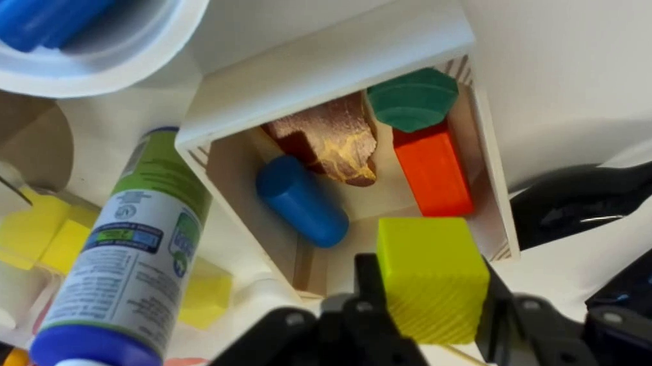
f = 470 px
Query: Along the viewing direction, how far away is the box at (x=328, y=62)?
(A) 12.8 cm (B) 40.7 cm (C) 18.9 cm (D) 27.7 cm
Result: C
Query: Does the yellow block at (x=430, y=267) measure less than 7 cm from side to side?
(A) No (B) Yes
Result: B
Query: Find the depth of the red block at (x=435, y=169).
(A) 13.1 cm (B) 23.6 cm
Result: B
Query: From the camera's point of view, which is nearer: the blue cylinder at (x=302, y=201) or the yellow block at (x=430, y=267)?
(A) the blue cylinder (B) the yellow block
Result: B
